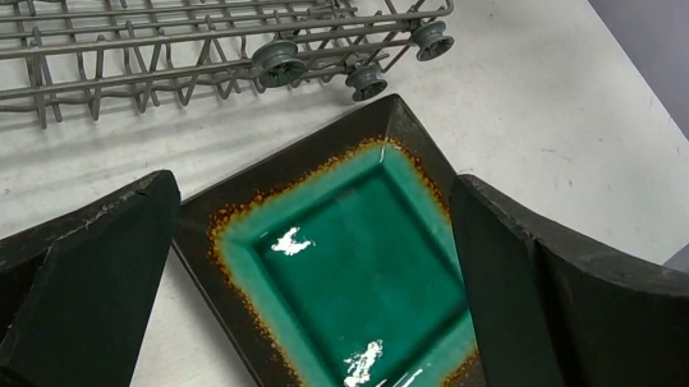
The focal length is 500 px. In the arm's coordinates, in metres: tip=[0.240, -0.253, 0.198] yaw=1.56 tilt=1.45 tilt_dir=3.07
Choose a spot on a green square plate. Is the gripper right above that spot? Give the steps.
Green square plate: at (358, 284)
Going straight down, the gripper lands at: (189, 307)
Gap right in the picture ~ 0.105 m
Gap up in the picture ~ 0.022 m
Picture right, in the arm's axes = (cos(yaw), sin(yaw)) = (cos(1.56), sin(1.56)) = (0.011, 1.000)
Picture up, in the arm's axes = (-sin(yaw), cos(yaw)) = (-1.000, 0.011)
Move = gap right * picture right + gap up * picture up = 0.105 * (0.011, 1.000) + 0.022 * (-1.000, 0.011) = (-0.021, 0.105) m
New position = tip + move = (0.240, -0.253) + (-0.021, 0.105) = (0.219, -0.148) m
Length of the move = sqrt((-0.021)**2 + 0.105**2) = 0.107 m
Lined up (within 0.02 m)? 0.107 >= 0.02, so no
